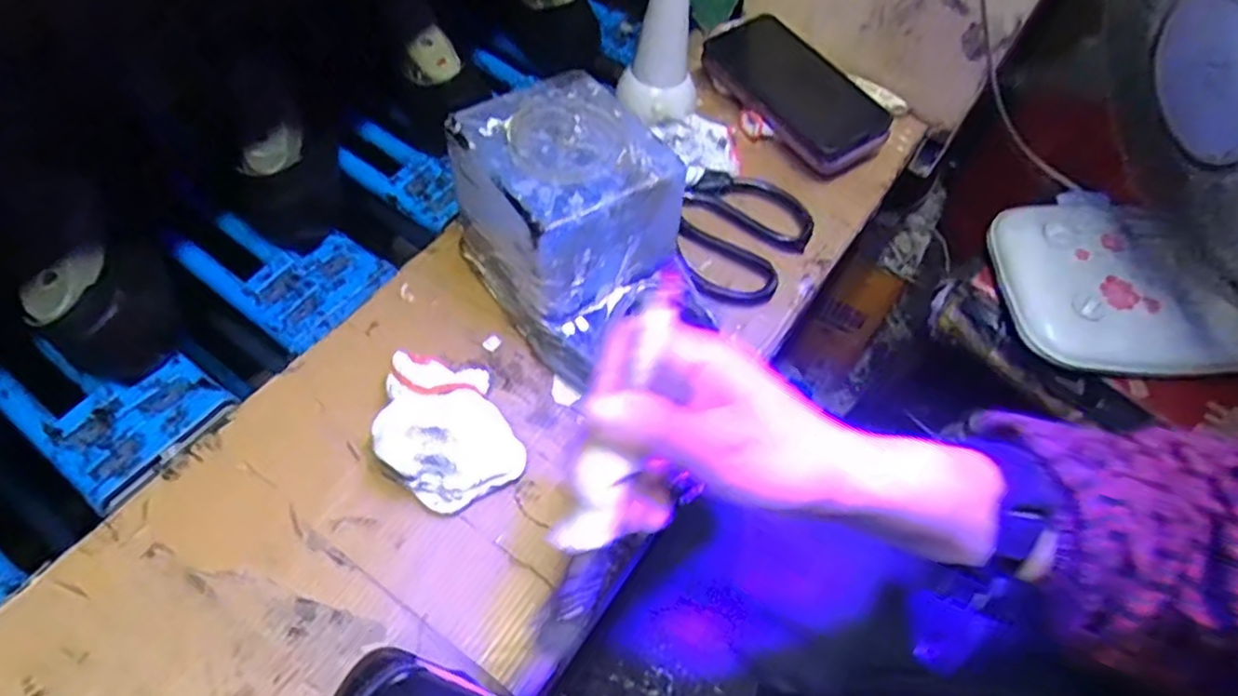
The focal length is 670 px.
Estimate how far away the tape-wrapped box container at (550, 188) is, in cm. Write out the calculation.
Endpoints: (473, 105), (639, 281)
Real size ≈ 15.1 cm
Size in pixels = sqrt((639 - 473)^2 + (281 - 105)^2) = 242 px
Distance from the camera = focal length * real size / size in pixels = 670 * 15.1 / 242 = 41.8 cm
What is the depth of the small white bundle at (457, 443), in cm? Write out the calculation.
Endpoints: (437, 359), (437, 514)
Real size ≈ 8.8 cm
Size in pixels = 514 - 359 = 155 px
Distance from the camera = focal length * real size / size in pixels = 670 * 8.8 / 155 = 38.0 cm
